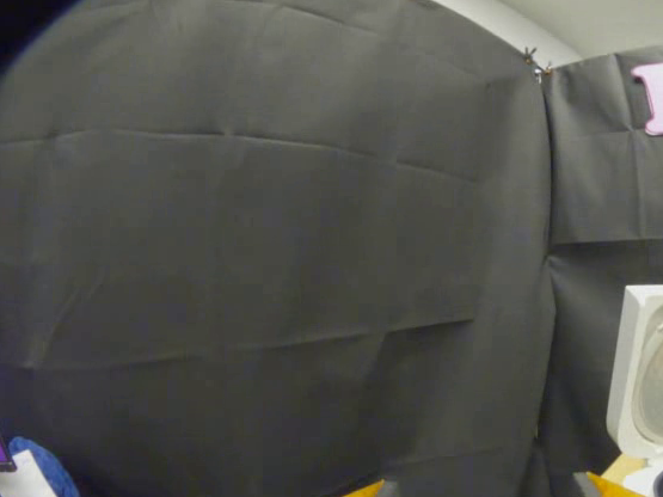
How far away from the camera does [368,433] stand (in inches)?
29.86

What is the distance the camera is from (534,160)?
1.134 m

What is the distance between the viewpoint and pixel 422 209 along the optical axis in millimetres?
890

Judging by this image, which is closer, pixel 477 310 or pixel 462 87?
pixel 477 310

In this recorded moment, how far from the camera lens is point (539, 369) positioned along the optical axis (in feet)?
3.269

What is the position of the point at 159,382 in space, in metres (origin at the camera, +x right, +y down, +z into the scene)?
(-0.325, 0.235, 0.593)

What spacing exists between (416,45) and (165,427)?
3.872ft

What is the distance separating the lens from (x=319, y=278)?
0.750m

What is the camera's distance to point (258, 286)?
692 millimetres

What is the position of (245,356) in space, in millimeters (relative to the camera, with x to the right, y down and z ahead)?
(-167, 209, 665)

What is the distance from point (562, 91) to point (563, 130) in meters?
0.224

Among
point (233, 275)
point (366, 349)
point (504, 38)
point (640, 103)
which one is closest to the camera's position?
point (233, 275)

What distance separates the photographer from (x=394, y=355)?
81.2 centimetres

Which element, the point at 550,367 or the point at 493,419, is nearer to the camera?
the point at 493,419

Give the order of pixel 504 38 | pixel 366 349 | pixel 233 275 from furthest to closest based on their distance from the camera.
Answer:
1. pixel 504 38
2. pixel 366 349
3. pixel 233 275

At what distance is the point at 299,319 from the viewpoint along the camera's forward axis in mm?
721

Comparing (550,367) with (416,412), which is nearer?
(416,412)

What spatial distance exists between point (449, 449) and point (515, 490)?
0.385 meters

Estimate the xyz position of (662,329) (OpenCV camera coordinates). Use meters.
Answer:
(0.375, 0.094, 0.306)

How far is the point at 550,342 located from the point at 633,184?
0.648 metres

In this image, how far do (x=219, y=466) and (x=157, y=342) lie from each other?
0.289 m

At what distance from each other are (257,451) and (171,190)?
21.95 inches

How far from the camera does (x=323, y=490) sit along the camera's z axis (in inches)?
26.82
